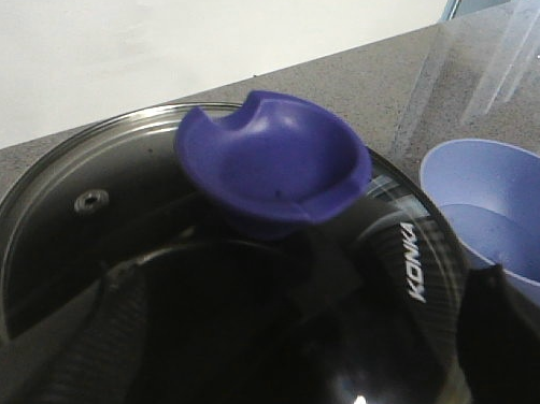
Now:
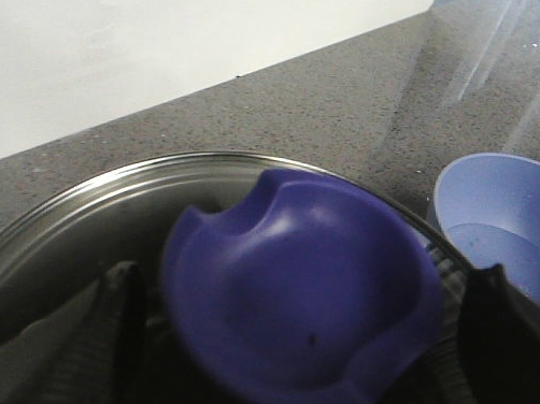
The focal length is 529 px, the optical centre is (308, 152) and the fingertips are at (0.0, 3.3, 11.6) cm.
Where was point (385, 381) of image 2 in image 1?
[323, 215]
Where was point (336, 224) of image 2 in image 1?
[302, 131]
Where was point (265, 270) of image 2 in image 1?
[248, 154]
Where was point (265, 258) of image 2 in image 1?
[248, 147]
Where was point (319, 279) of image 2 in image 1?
[285, 163]
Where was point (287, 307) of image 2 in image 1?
[261, 176]
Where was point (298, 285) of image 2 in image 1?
[270, 165]
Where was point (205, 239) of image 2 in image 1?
[207, 126]
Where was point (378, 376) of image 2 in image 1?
[318, 212]
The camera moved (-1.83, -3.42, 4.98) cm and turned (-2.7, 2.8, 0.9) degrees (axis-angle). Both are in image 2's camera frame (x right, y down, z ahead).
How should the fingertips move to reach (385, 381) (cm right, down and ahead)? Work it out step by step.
In image 1: (323, 215)
Lens distortion: small
Corrected for the turn = (323, 215) rotated by (2.7, -2.8, -0.9) degrees = (298, 190)
Shift in y = 190 − 381 = -191 px
Pixels from centre = 190 − 152 = 38 px
Depth = (focal length × move down − pixels from centre × move ahead) / shift = (529 × (-3.42) − 38 × 4.98) / (-191) = (-1809.18 − 189.24) / (-191) = -1998.42 / (-191) = 10.5 cm
Right of the camera = (x − centre x) × depth / focal length = (385 − 308) × 10.5 / 529 = 1.5 cm
Down from the camera = (y − centre y) × depth / focal length = (381 − 152) × 10.5 / 529 = 4.5 cm
From the fingertips = (right, down, depth) − fingertips = (1.5, 4.5, 10.5) − (0.0, 3.3, 11.6) = (1.5, 1.2, -1.1) cm
Is that point where the fingertips would close? yes
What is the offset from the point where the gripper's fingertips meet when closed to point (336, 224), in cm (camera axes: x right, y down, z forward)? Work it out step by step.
In image 1: (302, 131)
Lens distortion: small
Corrected for the turn = (302, 131) rotated by (2.7, -2.8, -0.9) degrees = (276, 106)
Shift in y = 106 − 224 = -118 px
Pixels from centre = 106 − 152 = -46 px
Depth = (focal length × move down − pixels from centre × move ahead) / shift = (529 × (-3.42) − (-46) × 4.98) / (-118) = (-1809.18 − (-229.08)) / (-118) = -1580.1 / (-118) = 13.4 cm
Right of the camera = (x − centre x) × depth / focal length = (336 − 308) × 13.4 / 529 = 0.7 cm
Down from the camera = (y − centre y) × depth / focal length = (224 − 152) × 13.4 / 529 = 1.8 cm
From the fingertips = (right, down, depth) − fingertips = (0.7, 1.8, 13.4) − (0.0, 3.3, 11.6) = (0.7, -1.5, 1.8) cm
Is that point where the fingertips would close? no
